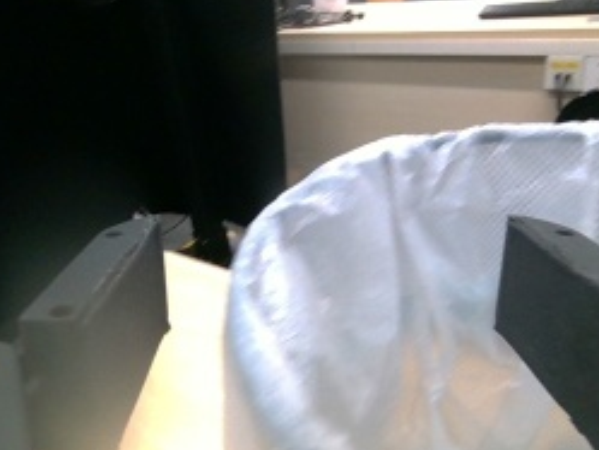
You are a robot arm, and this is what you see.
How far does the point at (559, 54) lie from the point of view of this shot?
4.3 ft
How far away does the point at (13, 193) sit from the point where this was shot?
4.7 ft
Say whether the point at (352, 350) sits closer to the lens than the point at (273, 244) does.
no
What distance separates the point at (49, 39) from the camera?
4.8 ft
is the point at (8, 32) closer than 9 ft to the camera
yes
